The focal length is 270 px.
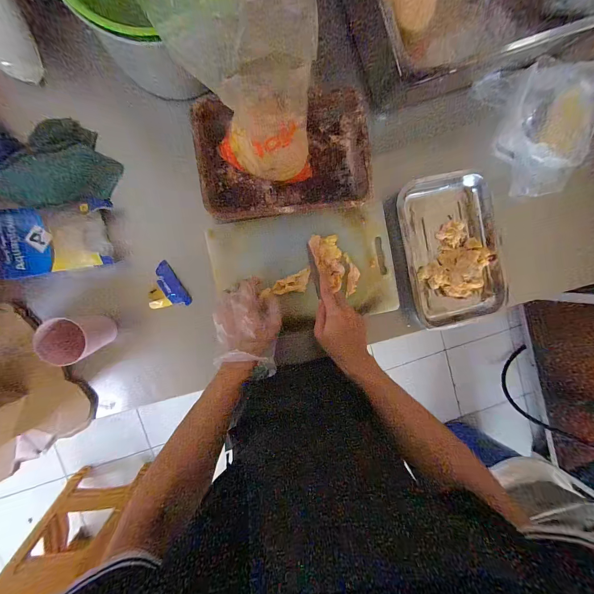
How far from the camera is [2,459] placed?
1.513ft

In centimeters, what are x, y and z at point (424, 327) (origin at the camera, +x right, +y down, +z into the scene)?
(26.2, 6.2, 55.3)

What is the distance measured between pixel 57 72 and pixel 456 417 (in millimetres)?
1974

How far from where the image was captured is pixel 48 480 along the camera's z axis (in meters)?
1.53

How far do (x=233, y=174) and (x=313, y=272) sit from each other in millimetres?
237

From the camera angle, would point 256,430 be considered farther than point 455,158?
No

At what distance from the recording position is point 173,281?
0.51 metres

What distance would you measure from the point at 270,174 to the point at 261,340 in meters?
0.29

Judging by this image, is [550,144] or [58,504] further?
[58,504]

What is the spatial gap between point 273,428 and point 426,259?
17.32 inches

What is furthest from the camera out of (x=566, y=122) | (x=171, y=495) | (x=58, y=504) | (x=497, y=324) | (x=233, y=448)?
(x=497, y=324)

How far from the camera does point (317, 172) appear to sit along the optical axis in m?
0.53

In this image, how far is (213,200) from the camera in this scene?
0.50 m

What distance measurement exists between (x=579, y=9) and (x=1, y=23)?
885mm

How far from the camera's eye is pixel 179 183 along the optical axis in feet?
2.59

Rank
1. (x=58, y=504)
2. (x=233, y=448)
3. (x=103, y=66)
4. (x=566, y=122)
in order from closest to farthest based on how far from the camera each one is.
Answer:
(x=233, y=448) → (x=566, y=122) → (x=103, y=66) → (x=58, y=504)

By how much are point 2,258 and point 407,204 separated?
73.0 cm

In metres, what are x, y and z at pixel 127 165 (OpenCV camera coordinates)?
(-0.431, -0.335, 0.685)

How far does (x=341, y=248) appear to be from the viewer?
1.746 feet

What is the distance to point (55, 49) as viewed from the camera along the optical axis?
1.669ft

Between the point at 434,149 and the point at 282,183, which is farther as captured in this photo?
the point at 434,149

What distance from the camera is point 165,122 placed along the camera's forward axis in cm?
70.4

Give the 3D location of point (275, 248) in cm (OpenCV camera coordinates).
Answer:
(-4.2, -9.5, 52.2)
